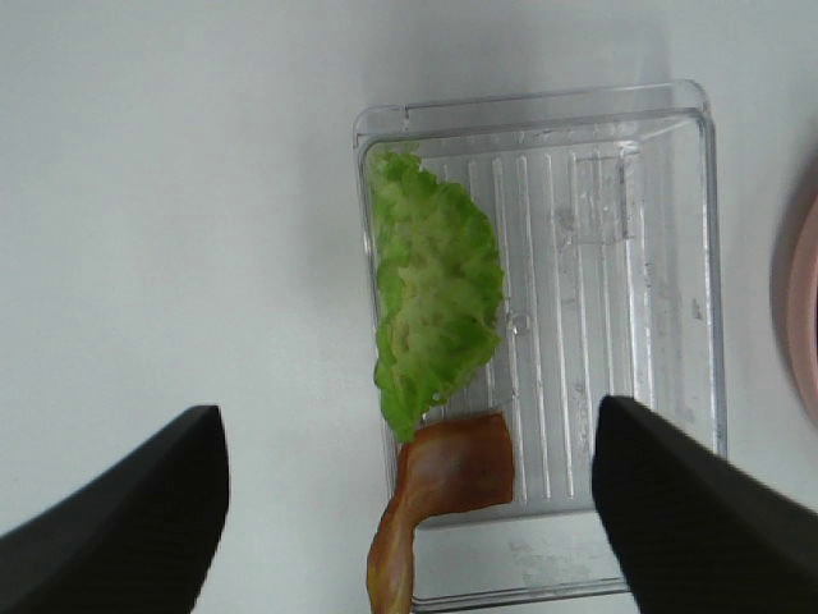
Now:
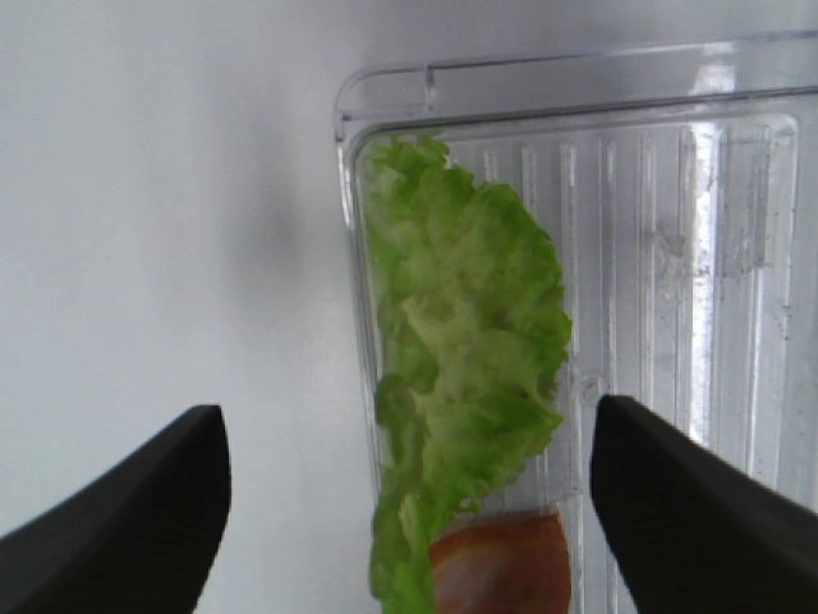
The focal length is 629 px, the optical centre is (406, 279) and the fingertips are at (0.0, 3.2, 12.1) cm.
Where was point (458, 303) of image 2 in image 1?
[428, 258]
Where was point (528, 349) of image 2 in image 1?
[476, 292]
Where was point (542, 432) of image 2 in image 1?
[488, 349]
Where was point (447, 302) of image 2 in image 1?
[422, 257]
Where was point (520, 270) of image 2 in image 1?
[469, 238]
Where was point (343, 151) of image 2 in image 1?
[357, 154]
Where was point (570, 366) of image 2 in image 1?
[506, 306]
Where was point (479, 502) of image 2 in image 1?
[447, 398]
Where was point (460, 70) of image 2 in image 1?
[424, 109]
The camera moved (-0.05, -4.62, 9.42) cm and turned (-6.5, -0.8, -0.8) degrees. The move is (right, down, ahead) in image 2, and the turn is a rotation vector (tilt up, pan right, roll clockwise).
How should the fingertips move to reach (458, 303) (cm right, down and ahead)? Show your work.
In image 1: (428, 258)
Lens distortion: small
Corrected for the turn = (428, 258) rotated by (6.5, 0.8, 0.8) degrees = (438, 186)
Parallax in y = 186 - 303 = -117 px
Pixels from centre = 186 - 279 = -93 px
Depth = (focal length * move down - pixels from centre * move ahead) / parallax = (629 * (-4.62) - (-93) * 9.42) / (-117) = (-2905.98 - (-876.06)) / (-117) = -2029.92 / (-117) = 17.3 cm
Right of the camera = (x - centre x) * depth / focal length = (458 - 406) * 17.3 / 629 = 1.4 cm
Down from the camera = (y - centre y) * depth / focal length = (303 - 279) * 17.3 / 629 = 0.7 cm
Offset = (right, down, depth) - fingertips = (1.4, 0.7, 17.3) - (0.0, 3.2, 12.1) = (1.4, -2.5, 5.2) cm
If I closed now, would that point be between the fingertips? no
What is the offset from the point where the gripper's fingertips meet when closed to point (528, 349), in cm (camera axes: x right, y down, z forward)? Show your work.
In image 1: (476, 292)
Lens distortion: small
Corrected for the turn = (476, 292) rotated by (6.5, 0.8, 0.8) degrees = (486, 221)
Parallax in y = 221 - 349 = -128 px
Pixels from centre = 221 - 279 = -58 px
Depth = (focal length * move down - pixels from centre * move ahead) / parallax = (629 * (-4.62) - (-58) * 9.42) / (-128) = (-2905.98 - (-546.36)) / (-128) = -2359.62 / (-128) = 18.4 cm
Right of the camera = (x - centre x) * depth / focal length = (528 - 406) * 18.4 / 629 = 3.6 cm
Down from the camera = (y - centre y) * depth / focal length = (349 - 279) * 18.4 / 629 = 2.0 cm
Offset = (right, down, depth) - fingertips = (3.6, 2.0, 18.4) - (0.0, 3.2, 12.1) = (3.6, -1.2, 6.3) cm
If I closed now, would that point be between the fingertips? no
